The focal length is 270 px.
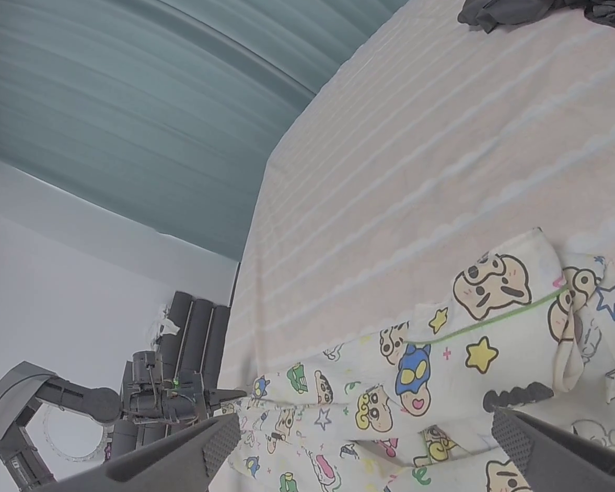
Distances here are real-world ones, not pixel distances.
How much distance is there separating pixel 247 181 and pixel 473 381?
1996mm

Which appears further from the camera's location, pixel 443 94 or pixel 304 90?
pixel 304 90

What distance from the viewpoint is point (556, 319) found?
107 mm

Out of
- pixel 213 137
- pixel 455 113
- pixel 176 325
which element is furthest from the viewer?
pixel 176 325

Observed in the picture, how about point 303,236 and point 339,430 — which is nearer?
point 339,430

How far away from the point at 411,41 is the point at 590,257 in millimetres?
698

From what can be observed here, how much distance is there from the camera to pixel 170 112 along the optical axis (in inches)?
61.22

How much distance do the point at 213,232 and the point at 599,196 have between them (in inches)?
96.57

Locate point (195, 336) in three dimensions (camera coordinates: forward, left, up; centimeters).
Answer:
(203.6, 90.6, -68.7)

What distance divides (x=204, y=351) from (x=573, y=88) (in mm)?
2336

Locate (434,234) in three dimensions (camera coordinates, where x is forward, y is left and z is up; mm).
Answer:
(268, -134, 15)

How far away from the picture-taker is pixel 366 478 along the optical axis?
0.183 meters

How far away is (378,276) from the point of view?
31.7cm

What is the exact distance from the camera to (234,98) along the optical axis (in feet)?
4.894

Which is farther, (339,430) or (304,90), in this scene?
(304,90)

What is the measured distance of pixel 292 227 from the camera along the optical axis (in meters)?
0.657

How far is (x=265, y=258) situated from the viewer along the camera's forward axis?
0.747 metres

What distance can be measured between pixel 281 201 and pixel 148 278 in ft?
5.917

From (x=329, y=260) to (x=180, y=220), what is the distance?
2.114 m

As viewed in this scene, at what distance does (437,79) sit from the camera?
0.396 metres

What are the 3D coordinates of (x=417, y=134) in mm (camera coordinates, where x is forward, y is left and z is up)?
(377, -160, 174)

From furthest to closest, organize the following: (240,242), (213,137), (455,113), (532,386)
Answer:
(240,242)
(213,137)
(455,113)
(532,386)

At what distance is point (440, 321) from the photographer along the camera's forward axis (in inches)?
7.25
